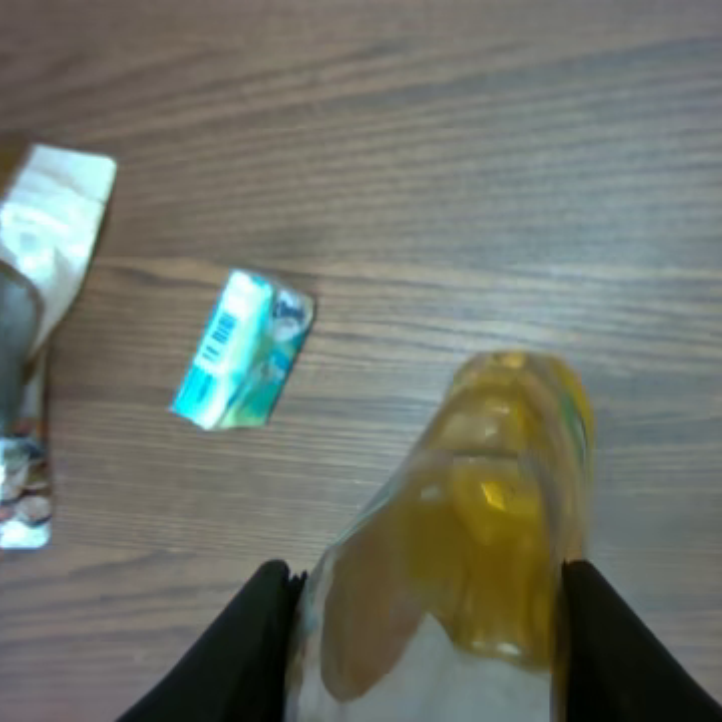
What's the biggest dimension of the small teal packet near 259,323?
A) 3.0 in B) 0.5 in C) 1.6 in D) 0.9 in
A)

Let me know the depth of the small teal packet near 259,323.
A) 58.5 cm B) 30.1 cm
B)

